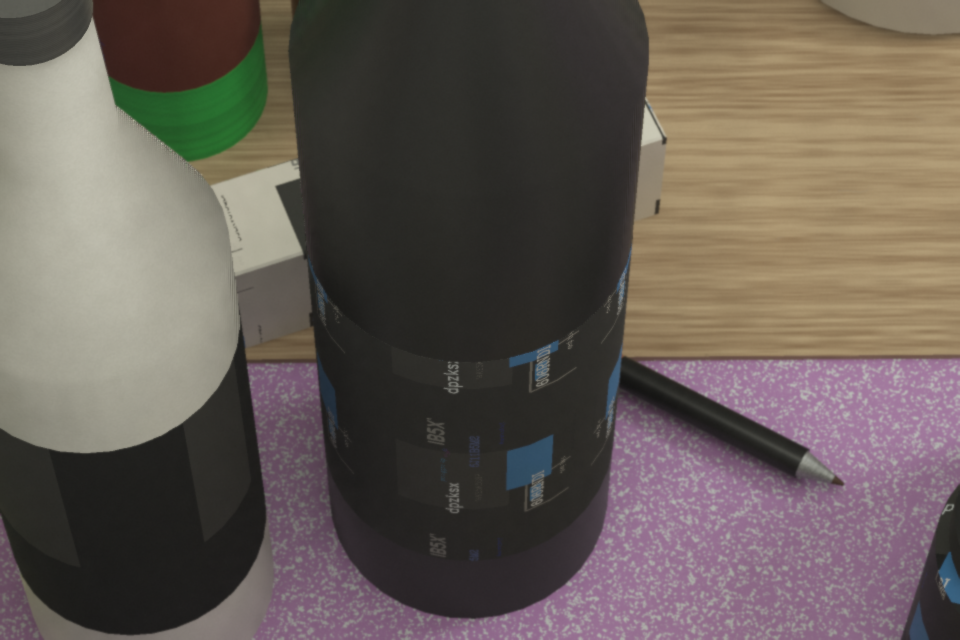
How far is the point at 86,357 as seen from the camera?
2.182ft

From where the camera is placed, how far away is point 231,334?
2.319ft

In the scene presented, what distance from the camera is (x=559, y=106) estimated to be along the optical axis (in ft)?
2.092

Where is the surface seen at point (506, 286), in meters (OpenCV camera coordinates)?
(0.007, -0.008, 0.679)

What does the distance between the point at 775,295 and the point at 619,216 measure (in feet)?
0.718

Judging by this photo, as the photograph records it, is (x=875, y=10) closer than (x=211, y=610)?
No

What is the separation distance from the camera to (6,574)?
848 mm

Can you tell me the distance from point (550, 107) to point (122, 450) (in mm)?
151

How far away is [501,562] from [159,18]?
0.669 ft

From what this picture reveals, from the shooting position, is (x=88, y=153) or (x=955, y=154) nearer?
(x=88, y=153)

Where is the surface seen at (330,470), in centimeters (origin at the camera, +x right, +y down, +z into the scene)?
(-4.5, 4.5, 82.1)

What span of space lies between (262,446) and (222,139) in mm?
115

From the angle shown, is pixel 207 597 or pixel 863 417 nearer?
pixel 207 597

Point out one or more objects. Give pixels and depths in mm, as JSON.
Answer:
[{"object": "pen", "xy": [722, 422], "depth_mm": 863}]

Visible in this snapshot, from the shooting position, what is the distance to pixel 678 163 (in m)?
0.927

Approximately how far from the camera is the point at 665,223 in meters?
0.914

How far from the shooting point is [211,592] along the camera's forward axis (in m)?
0.789

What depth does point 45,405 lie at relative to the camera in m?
0.680
